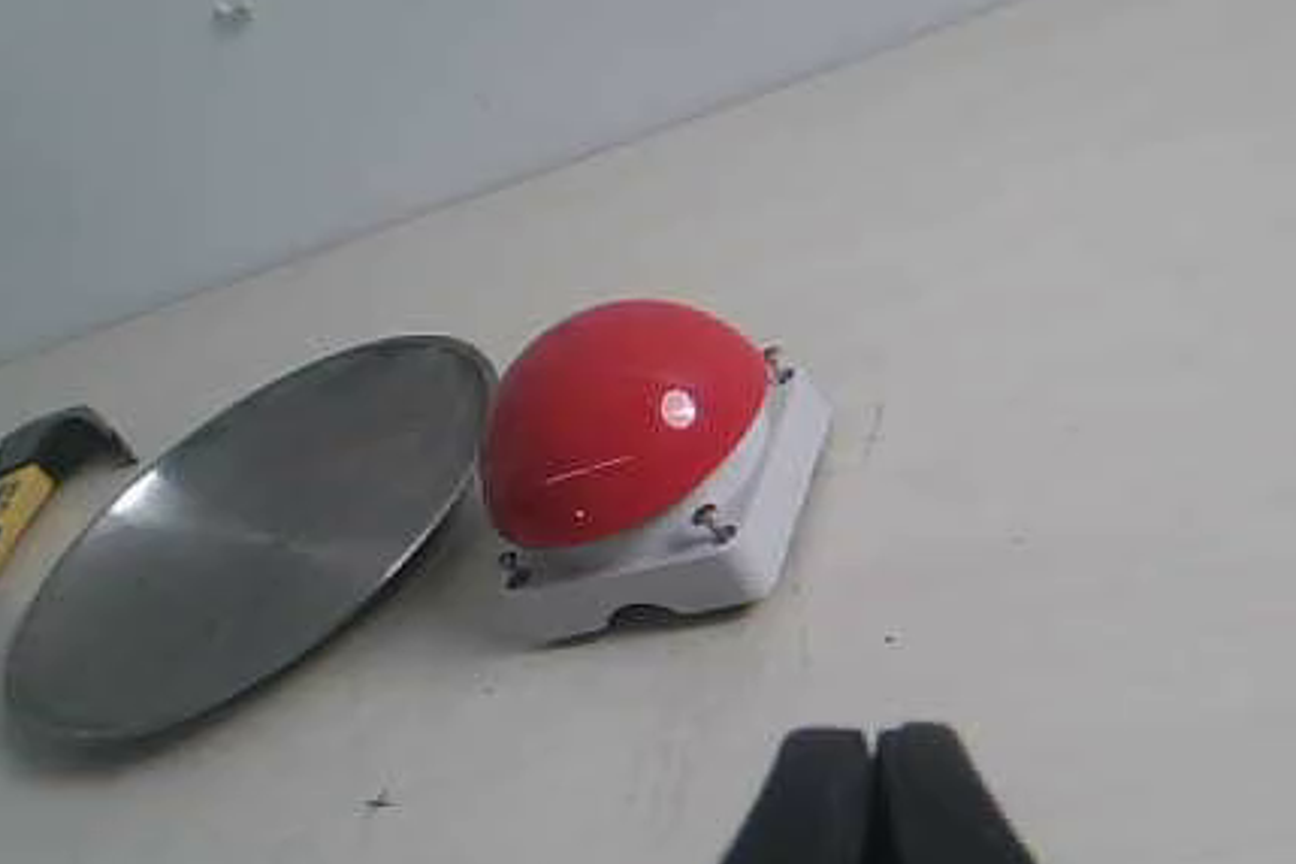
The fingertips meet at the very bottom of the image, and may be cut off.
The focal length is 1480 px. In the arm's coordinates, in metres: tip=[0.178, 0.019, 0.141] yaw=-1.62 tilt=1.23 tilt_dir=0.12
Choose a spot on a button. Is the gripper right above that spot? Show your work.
Button: pixel (629, 427)
Spot straight below the gripper: below the image
Error right in the image ≈ -0.124 m
Error up in the image ≈ 0.235 m
Image right, in the arm's axes = (cos(yaw), sin(yaw)) = (cos(-1.62), sin(-1.62)) = (-0.049, -0.999)
Image up, in the arm's axes = (-sin(yaw), cos(yaw)) = (0.999, -0.049)
Move = error right × image right + error up × image up = -0.124 × (-0.049, -0.999) + 0.235 × (0.999, -0.049) = (0.241, 0.112) m
New position = tip + move = (0.178, 0.019) + (0.241, 0.112) = (0.419, 0.131) m
Distance to move = √(0.241² + 0.112²) = 0.266 m
Lined up (within 0.02 m)? 0.266 ≥ 0.02, so no
